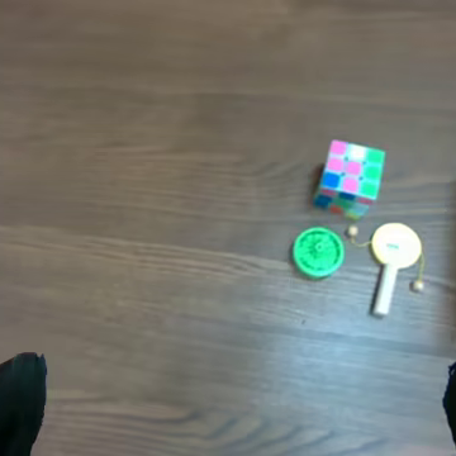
With the camera unmoved, the horizontal direction the multicoloured puzzle cube at x=346, y=194 must move in to be centred is left.
For the round green ridged disc at x=318, y=251 to be centred across the width of the image, it must move to the left.
the on-screen vertical direction for getting the multicoloured puzzle cube at x=346, y=194 to the white handle at x=386, y=284 is down
the location of the round green ridged disc at x=318, y=251 relative to the white handle at x=386, y=284, in camera left/right, up/down, forward/back: 7 cm to the left, 3 cm up and 0 cm forward
